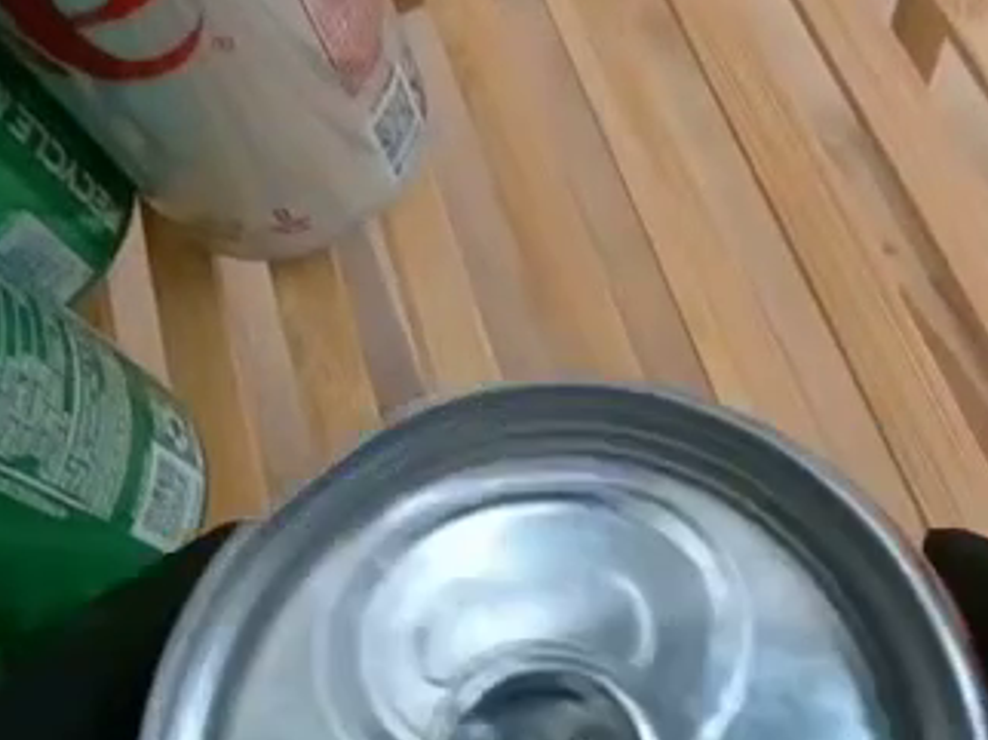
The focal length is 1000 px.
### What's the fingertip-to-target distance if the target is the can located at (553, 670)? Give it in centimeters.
3.9 cm

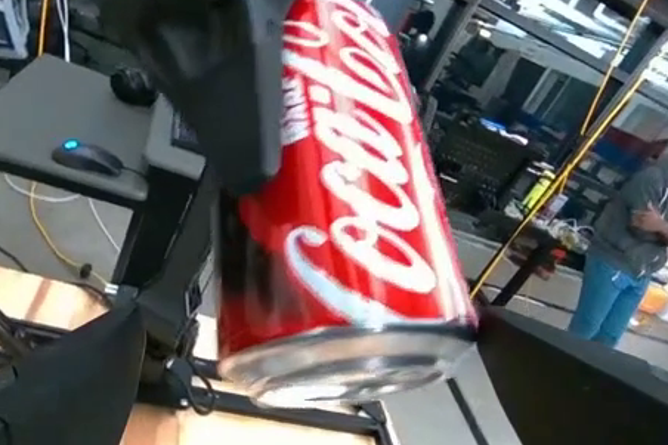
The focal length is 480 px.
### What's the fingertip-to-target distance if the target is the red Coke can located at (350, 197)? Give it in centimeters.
2.9 cm

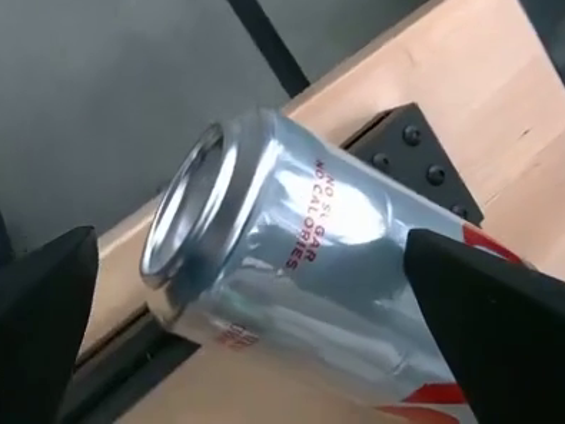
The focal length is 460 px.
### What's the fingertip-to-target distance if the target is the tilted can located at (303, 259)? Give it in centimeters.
1.1 cm

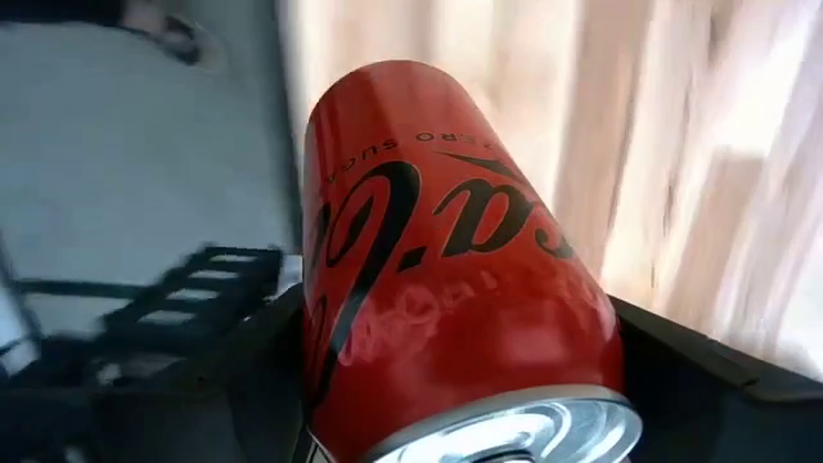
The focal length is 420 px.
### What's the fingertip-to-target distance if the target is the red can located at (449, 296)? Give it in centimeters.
4.1 cm

